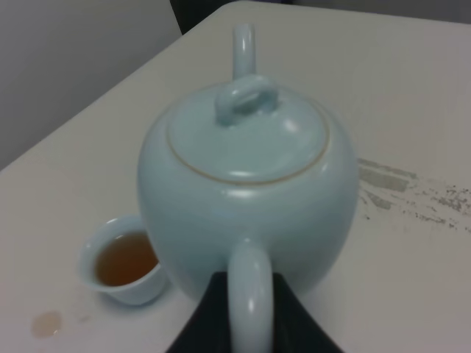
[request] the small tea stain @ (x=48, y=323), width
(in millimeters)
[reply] 20 mm
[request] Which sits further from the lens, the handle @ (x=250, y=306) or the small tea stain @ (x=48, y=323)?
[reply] the small tea stain
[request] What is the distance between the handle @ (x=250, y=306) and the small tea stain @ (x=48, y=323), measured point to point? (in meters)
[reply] 0.242 m
